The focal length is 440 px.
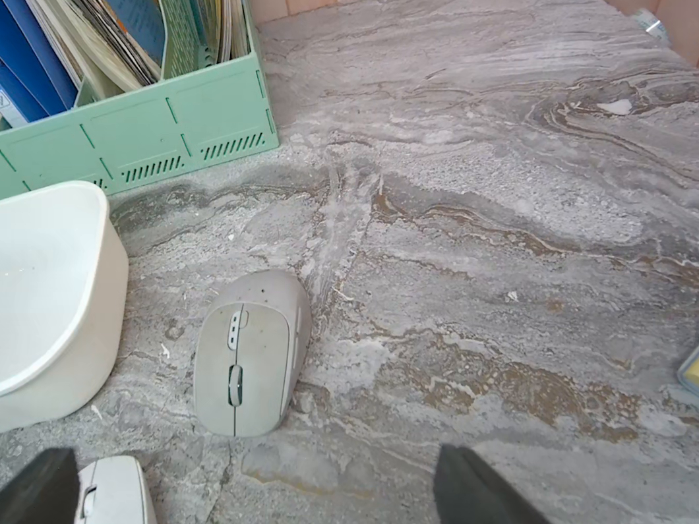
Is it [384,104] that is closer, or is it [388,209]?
[388,209]

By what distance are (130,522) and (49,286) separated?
21.9cm

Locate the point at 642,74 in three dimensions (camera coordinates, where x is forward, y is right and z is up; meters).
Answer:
(0.408, 0.234, 0.146)

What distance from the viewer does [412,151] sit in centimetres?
38.7

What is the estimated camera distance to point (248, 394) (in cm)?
24.9

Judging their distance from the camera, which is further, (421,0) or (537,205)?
(421,0)

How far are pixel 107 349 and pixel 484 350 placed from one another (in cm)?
23.3

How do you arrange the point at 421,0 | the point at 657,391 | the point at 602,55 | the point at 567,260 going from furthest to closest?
the point at 421,0 > the point at 602,55 > the point at 567,260 > the point at 657,391

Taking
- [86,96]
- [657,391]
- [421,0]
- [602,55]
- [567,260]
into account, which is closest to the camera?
[657,391]

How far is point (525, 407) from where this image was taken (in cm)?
25.9

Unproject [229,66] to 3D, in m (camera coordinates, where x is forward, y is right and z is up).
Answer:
(0.341, -0.099, 0.151)

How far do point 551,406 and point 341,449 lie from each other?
0.358 feet

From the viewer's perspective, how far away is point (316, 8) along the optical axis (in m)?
0.587

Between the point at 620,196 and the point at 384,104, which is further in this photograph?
the point at 384,104

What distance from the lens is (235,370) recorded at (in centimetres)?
24.9

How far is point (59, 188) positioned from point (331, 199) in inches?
8.71

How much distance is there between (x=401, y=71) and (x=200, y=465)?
384mm

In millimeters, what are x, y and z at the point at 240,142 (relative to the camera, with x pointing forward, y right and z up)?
(395, -104, 105)

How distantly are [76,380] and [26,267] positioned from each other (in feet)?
0.565

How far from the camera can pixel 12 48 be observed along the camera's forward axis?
31.6cm

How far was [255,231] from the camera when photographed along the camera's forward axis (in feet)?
1.150

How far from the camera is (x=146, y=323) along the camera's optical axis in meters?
0.308

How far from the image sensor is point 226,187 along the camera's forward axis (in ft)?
1.270
